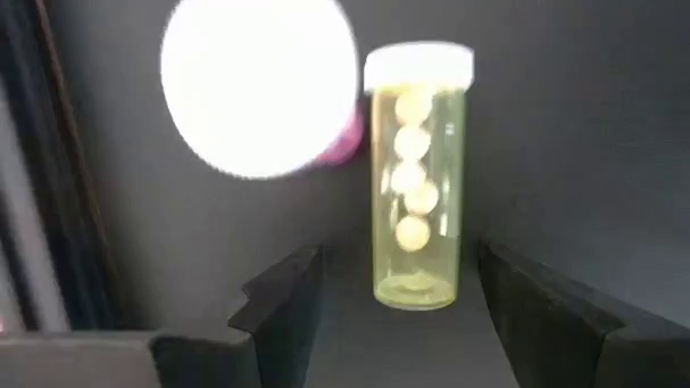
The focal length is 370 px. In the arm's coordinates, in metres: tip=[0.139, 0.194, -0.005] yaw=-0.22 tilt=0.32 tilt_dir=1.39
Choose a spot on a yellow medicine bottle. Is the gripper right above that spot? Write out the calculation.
Yellow medicine bottle: pixel (420, 176)
Going straight down, the gripper lands at: (400, 262)
Offset right in the image ~ 0.004 m
Offset up in the image ~ 0.025 m
Image right, in the arm's axes = (cos(yaw), sin(yaw)) = (cos(-0.22), sin(-0.22)) = (0.976, -0.218)
Image up, in the arm's axes = (-sin(yaw), cos(yaw)) = (0.218, 0.976)
Move = offset right * image right + offset up * image up = 0.004 * (0.976, -0.218) + 0.025 * (0.218, 0.976) = (0.009, 0.024) m
Goal = tip + move = (0.139, 0.194) + (0.009, 0.024) = (0.148, 0.218) m
Length of the move = sqrt(0.009**2 + 0.024**2) = 0.026 m
Lined up (within 0.02 m)? 0.026 >= 0.02, so no
